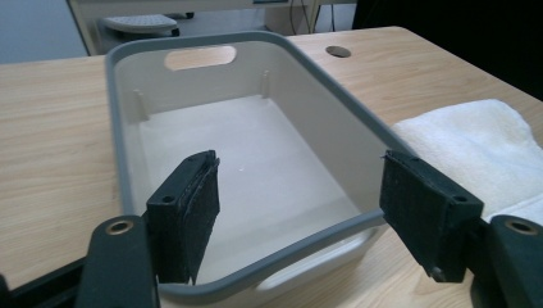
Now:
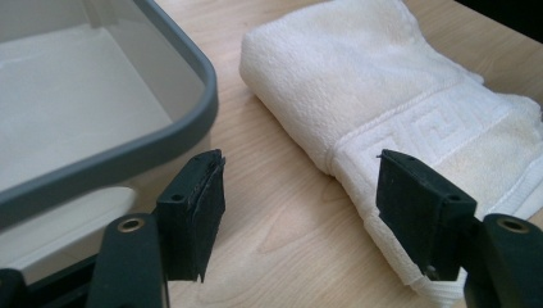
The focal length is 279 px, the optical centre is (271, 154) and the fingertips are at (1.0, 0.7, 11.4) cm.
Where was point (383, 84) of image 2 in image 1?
[517, 178]
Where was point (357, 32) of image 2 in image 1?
[480, 132]
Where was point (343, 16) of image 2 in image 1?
[469, 118]
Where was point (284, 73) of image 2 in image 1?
[434, 160]
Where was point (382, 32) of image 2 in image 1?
[499, 133]
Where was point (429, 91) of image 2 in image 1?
out of view
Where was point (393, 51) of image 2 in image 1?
[511, 150]
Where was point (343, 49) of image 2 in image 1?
[478, 146]
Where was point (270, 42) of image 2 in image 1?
[419, 134]
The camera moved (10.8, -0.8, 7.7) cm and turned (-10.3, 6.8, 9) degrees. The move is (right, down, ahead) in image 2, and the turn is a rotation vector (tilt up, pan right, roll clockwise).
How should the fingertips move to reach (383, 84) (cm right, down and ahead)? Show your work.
In image 1: (517, 178)
Lens distortion: small
Corrected for the turn = (517, 178) rotated by (10.3, -6.8, -9) degrees = (463, 95)
Shift in x = 463 - 383 = 80 px
Pixels from centre = 463 - 271 = 192 px
Depth = (focal length × move right - pixels from centre × move ahead) / shift = (279 × 10.8 - 192 × 7.7) / 80 = (3013.2 - 1478.4) / 80 = 1534.8 / 80 = 19.2 cm
Right of the camera = (x - centre x) × depth / focal length = (383 - 271) × 19.2 / 279 = 7.7 cm
Down from the camera = (y - centre y) × depth / focal length = (84 - 154) × 19.2 / 279 = -4.8 cm
From the fingertips = (right, down, depth) - fingertips = (7.7, -4.8, 19.2) - (1.0, 0.7, 11.4) = (6.7, -5.5, 7.8) cm
Between the fingers? no
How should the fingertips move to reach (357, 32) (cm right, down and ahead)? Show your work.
In image 1: (480, 132)
Lens distortion: small
Corrected for the turn = (480, 132) rotated by (10.3, -6.8, -9) degrees = (430, 55)
Shift in x = 430 - 357 = 73 px
Pixels from centre = 430 - 271 = 159 px
Depth = (focal length × move right - pixels from centre × move ahead) / shift = (279 × 10.8 - 159 × 7.7) / 73 = (3013.2 - 1224.3) / 73 = 1788.9 / 73 = 24.5 cm
Right of the camera = (x - centre x) × depth / focal length = (357 - 271) × 24.5 / 279 = 7.6 cm
Down from the camera = (y - centre y) × depth / focal length = (32 - 154) × 24.5 / 279 = -10.7 cm
From the fingertips = (right, down, depth) - fingertips = (7.6, -10.7, 24.5) - (1.0, 0.7, 11.4) = (6.6, -11.4, 13.1) cm
Between the fingers? no
